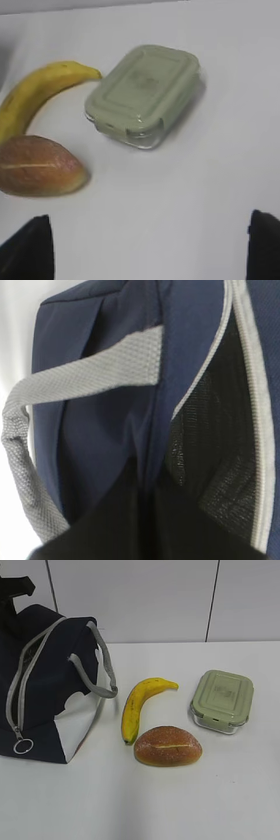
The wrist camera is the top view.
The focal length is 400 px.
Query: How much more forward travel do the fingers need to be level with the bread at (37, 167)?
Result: 28.6 centimeters
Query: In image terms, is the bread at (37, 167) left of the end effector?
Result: yes
